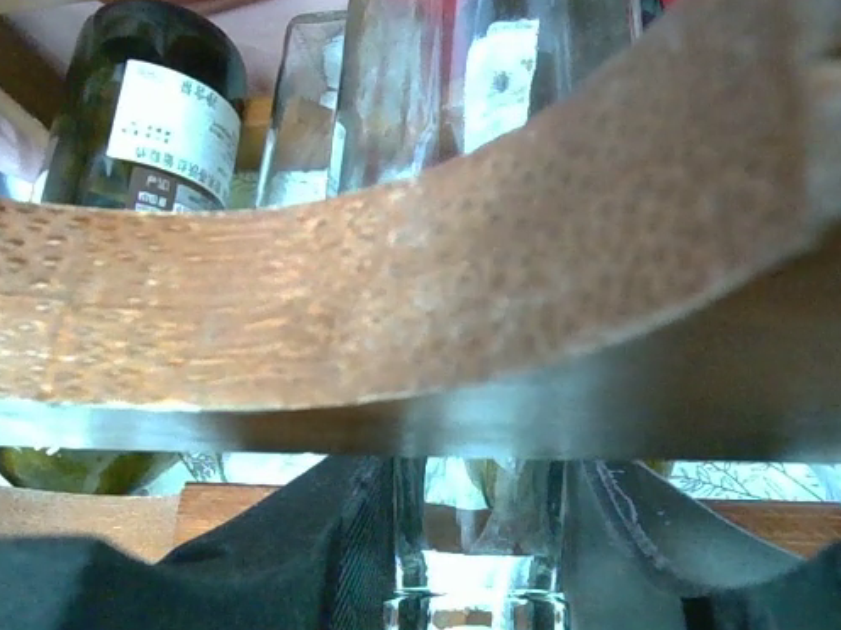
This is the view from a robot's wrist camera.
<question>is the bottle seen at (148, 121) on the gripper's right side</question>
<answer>no</answer>
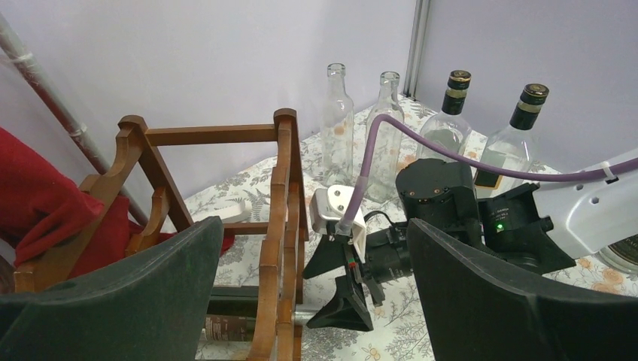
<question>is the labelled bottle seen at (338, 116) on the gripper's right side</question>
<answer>yes</answer>
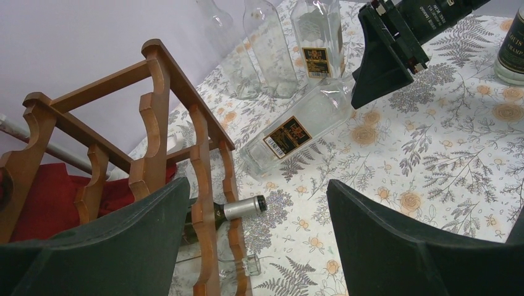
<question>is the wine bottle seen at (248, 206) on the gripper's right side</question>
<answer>no</answer>
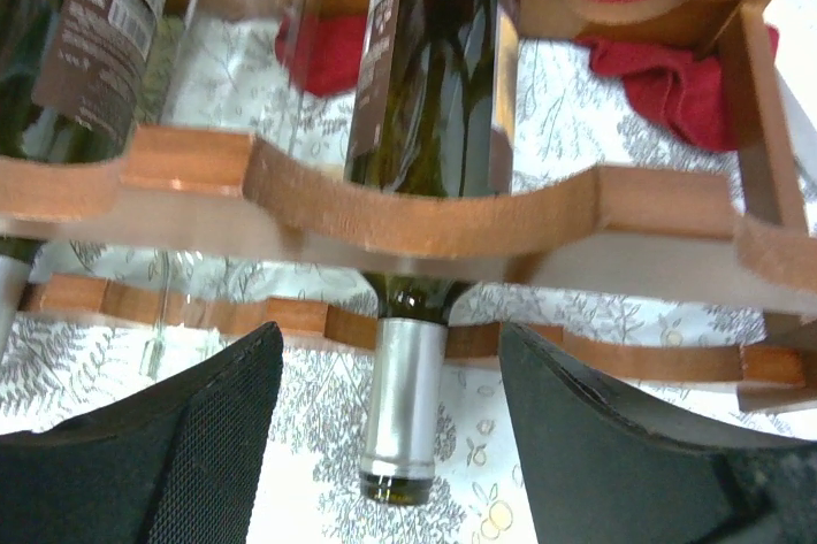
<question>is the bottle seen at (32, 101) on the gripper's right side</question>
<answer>no</answer>
